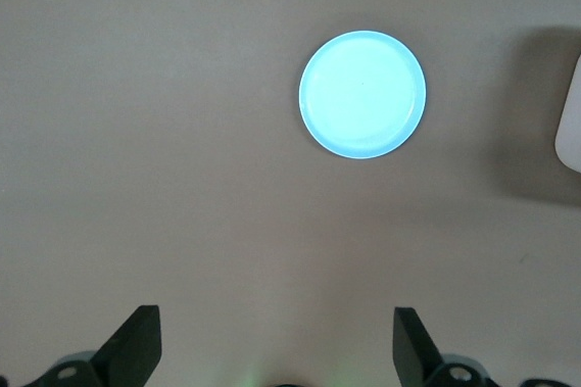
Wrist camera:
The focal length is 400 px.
Q: How wide is the light blue plate from the gripper's point of view?
A: 18.4 centimeters.
Q: For this image, determine the depth of the light blue plate.
A: 59.1 centimeters.
